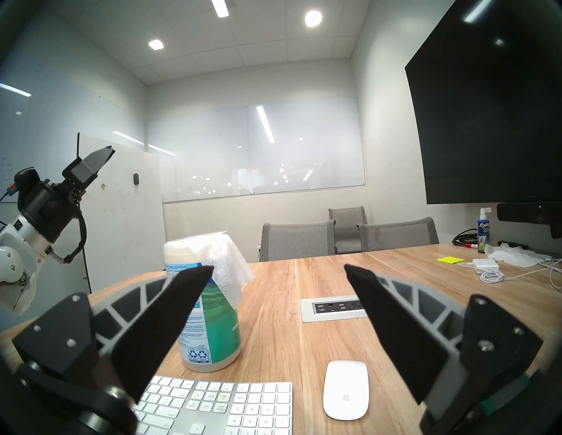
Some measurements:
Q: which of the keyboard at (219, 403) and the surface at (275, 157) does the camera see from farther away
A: The surface at (275, 157) is further away.
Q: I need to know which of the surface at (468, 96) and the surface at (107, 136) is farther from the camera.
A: The surface at (107, 136) is further away.
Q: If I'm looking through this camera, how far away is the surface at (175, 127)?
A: 291 cm from the camera.
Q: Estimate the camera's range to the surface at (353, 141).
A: 271 cm or so.
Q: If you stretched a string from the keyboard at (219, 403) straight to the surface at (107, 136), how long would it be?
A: Looks like 292 cm.
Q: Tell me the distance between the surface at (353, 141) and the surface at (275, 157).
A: Looks like 105 cm.
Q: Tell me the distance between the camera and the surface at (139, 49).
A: Roughly 212 cm.
